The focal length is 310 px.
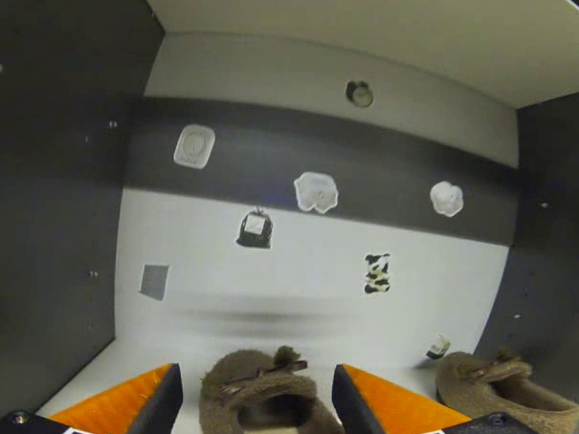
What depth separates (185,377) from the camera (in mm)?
263

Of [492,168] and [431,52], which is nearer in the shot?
[431,52]

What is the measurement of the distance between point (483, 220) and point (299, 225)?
0.760ft

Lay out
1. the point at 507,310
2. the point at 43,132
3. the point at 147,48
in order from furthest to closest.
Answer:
the point at 507,310, the point at 147,48, the point at 43,132

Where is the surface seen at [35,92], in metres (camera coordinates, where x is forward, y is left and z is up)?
(0.122, 0.149, 0.091)

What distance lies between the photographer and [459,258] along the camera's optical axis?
32.3 cm

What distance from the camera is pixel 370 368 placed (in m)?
0.325

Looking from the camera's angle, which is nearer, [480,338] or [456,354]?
[456,354]

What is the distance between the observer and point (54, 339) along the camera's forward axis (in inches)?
6.84

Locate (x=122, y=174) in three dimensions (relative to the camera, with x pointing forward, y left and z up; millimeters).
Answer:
(281, 171, 53)

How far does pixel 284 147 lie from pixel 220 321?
0.720 feet

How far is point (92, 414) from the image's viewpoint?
7.2 cm

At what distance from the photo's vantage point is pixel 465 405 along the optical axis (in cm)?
19.8

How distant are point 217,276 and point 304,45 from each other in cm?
30.5

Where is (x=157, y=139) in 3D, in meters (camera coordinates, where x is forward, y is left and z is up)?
(0.285, 0.134, 0.094)

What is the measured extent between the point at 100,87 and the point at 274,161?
183 mm

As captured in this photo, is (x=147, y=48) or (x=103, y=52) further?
(x=147, y=48)

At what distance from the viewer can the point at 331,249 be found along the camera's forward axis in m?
0.309

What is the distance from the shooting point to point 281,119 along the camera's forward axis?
0.977ft

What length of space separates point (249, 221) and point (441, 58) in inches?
12.25

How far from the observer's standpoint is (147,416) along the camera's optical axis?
0.080 metres

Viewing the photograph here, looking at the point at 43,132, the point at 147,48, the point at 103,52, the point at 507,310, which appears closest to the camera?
the point at 43,132

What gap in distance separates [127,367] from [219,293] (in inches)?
5.45
